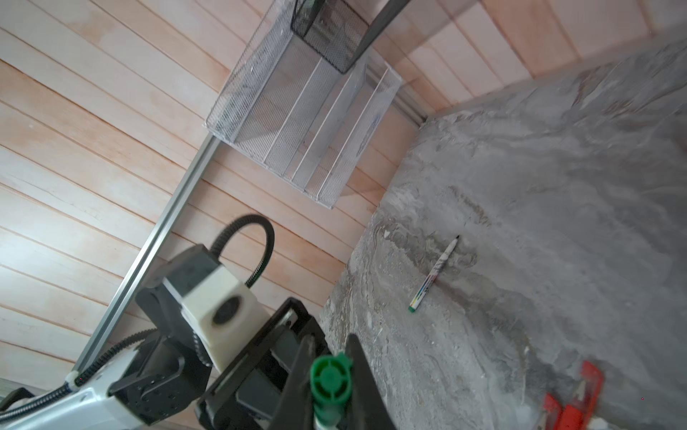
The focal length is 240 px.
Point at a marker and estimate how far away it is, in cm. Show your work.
Pixel: (433, 275)
Opposite edges: (410, 311), (457, 236)
Size in the image = √((457 − 410)² + (311 − 236)²) = 89 px
Actual size ≈ 13.7 cm
Depth = focal length × actual size ÷ size in the image = 240 × 13.7 ÷ 89 = 36.9 cm
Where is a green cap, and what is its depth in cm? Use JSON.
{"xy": [330, 369], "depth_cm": 7.3}
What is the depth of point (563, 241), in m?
0.262
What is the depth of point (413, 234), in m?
0.478
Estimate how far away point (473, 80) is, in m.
0.526
